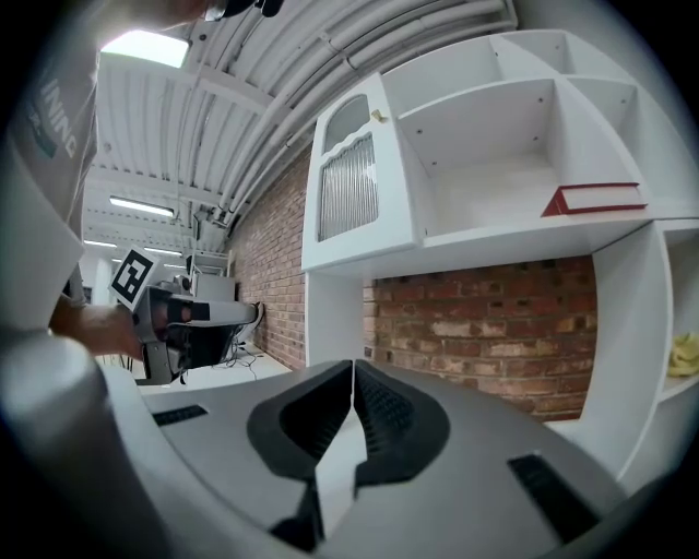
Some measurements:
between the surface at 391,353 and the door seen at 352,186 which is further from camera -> Between the surface at 391,353 and the door seen at 352,186, the greater distance from the camera belongs to the surface at 391,353.
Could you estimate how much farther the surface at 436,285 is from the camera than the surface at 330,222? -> The distance from the camera to the surface at 436,285 exceeds that to the surface at 330,222 by 0.120 m.
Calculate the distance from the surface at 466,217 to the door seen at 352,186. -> The surface at 466,217 and the door seen at 352,186 are 0.325 m apart.
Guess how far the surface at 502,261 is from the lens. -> The range from the camera to the surface at 502,261 is 0.319 m.
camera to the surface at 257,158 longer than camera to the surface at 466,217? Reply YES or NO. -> YES
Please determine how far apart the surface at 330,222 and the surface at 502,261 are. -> distance from the surface at 330,222 to the surface at 502,261 is roughly 0.431 m
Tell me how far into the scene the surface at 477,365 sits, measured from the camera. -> Relative to the camera, the surface at 477,365 sits at a depth of 0.385 m.
